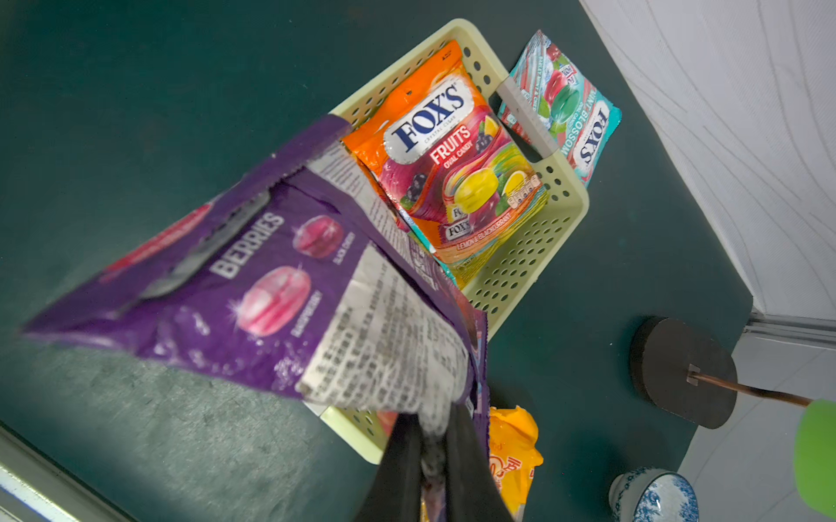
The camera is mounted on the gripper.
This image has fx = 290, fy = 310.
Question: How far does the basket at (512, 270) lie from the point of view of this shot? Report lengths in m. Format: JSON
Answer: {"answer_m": 0.312}

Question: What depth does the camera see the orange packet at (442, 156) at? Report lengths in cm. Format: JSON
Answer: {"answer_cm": 26.7}

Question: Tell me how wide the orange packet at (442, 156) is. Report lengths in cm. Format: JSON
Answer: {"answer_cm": 17.2}

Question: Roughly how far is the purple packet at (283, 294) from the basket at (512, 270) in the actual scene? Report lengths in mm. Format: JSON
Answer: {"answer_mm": 280}

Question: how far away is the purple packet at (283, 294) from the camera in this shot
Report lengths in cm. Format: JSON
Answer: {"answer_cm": 5.8}

